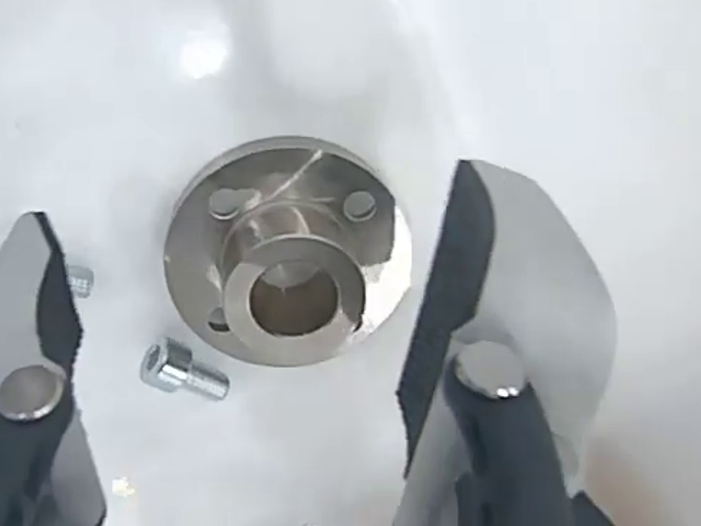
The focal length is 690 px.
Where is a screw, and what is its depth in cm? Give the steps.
Location: (172, 371)
Edges: (145, 353), (226, 394)
Span in the image = sqrt((226 - 145)^2 + (394 - 353)^2) = 91 px
Actual span ≈ 2.5 cm
Distance = focal length * actual span / span in the image = 690 * 2.5 / 91 = 19.0 cm
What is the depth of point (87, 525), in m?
0.090
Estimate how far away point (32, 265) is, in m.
0.109
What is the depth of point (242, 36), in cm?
15.6
